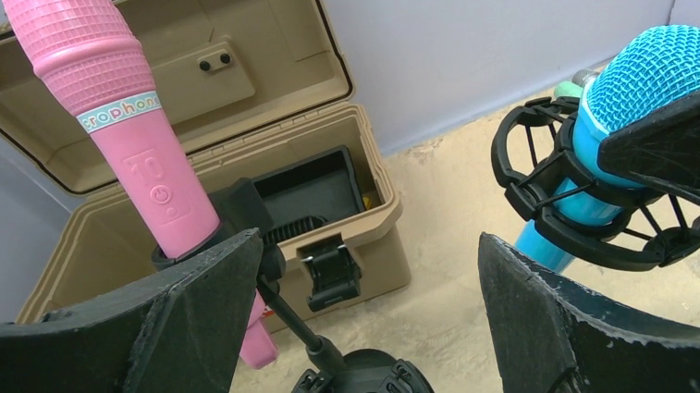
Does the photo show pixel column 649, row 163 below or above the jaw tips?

Above.

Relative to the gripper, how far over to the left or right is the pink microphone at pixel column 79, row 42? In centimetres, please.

13 cm to the left.

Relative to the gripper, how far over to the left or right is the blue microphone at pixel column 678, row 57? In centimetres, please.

11 cm to the right.

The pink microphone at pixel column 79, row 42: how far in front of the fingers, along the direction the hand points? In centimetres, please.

8 cm.

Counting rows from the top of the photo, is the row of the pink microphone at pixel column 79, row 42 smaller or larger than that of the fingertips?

Smaller.

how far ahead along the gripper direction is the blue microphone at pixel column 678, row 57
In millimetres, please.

39 mm.

